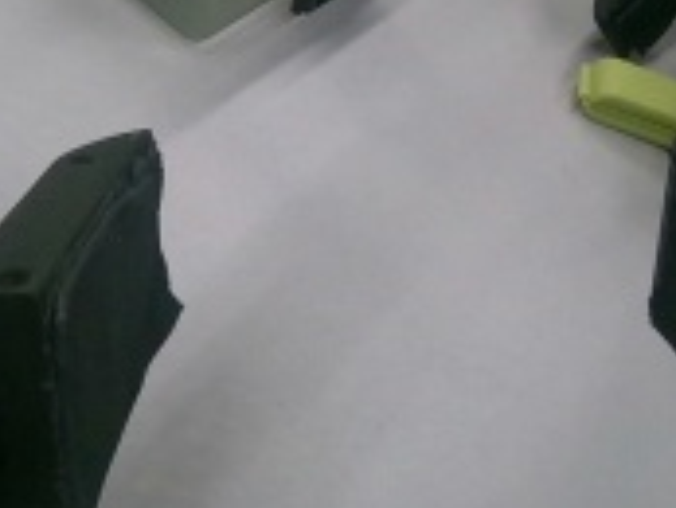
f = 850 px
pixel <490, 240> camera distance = 176 mm
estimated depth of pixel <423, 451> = 150 mm
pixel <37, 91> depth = 161 mm
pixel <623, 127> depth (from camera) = 201 mm
